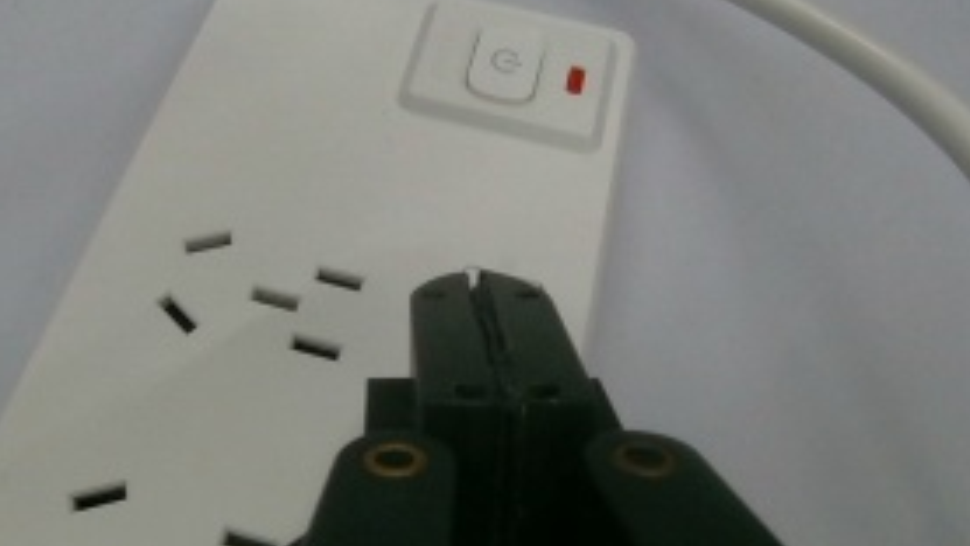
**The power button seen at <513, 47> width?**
1.3 cm

